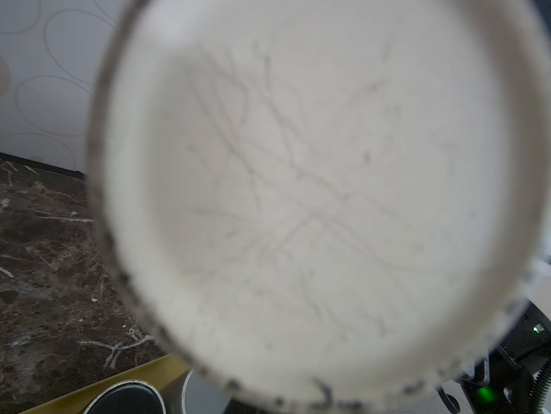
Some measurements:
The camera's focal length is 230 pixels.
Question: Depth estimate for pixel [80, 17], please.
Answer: 14.2 inches

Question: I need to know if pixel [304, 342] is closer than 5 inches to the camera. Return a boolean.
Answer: True

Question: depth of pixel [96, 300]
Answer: 14.6 inches

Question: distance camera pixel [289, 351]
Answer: 2.5 inches

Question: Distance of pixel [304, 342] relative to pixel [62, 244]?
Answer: 18.5 inches

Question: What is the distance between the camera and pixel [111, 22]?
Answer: 14.9 inches

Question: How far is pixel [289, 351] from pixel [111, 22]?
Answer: 19.9 inches

